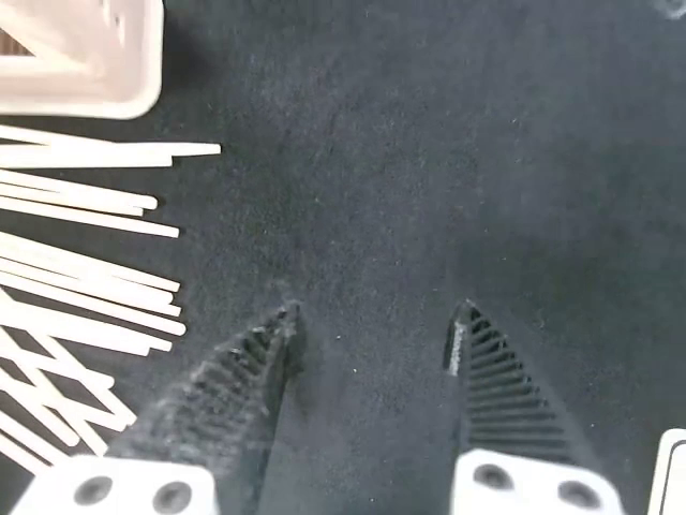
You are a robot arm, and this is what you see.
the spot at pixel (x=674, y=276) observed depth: 25.0 centimeters
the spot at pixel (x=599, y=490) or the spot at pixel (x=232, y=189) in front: the spot at pixel (x=599, y=490)
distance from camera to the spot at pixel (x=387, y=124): 24.8 centimeters
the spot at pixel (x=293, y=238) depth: 24.3 centimeters
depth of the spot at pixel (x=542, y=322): 24.6 centimeters
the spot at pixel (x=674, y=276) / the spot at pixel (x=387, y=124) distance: 16.7 centimeters
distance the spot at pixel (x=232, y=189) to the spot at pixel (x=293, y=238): 3.9 centimeters
